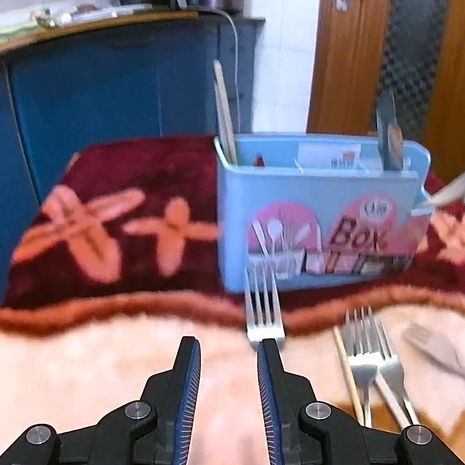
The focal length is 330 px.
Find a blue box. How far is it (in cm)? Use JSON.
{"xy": [323, 215], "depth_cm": 22.4}
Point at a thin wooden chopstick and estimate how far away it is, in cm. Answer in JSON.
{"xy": [338, 338], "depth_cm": 22.7}
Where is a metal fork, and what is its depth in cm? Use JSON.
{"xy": [264, 321], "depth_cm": 23.7}
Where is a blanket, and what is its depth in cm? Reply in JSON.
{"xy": [115, 263], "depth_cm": 28.4}
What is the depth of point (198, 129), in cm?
116.6
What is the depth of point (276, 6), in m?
1.177
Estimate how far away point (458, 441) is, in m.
0.163
